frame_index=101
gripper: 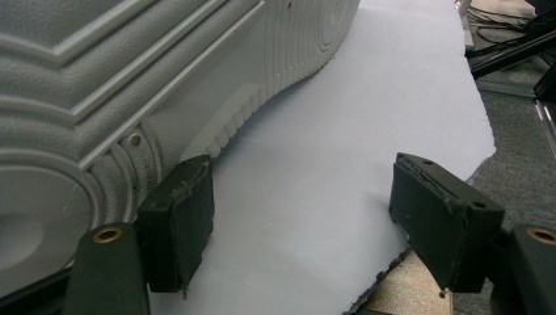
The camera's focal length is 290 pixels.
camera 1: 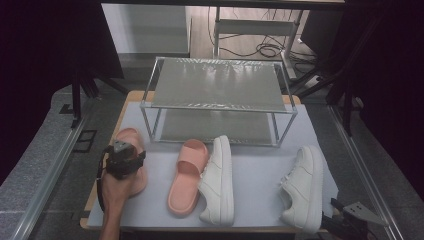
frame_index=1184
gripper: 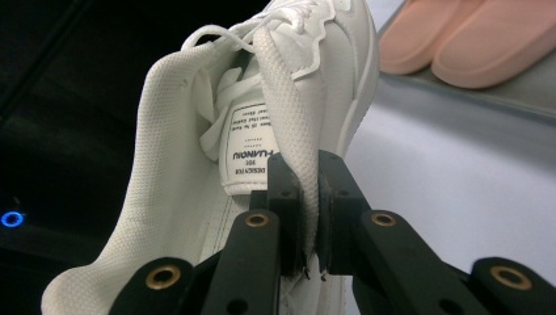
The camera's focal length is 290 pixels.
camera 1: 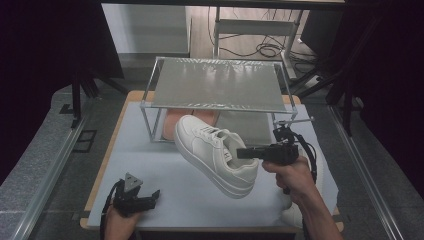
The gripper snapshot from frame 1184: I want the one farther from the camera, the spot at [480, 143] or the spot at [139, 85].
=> spot at [139, 85]
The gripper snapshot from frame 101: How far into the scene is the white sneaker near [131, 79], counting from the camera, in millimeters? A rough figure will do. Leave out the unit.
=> 72
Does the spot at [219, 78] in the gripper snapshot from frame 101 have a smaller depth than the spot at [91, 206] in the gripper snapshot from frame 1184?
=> Yes
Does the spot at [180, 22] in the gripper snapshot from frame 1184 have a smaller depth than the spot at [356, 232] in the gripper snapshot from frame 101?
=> No
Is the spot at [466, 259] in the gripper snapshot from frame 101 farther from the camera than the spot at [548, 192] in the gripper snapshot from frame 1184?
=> No
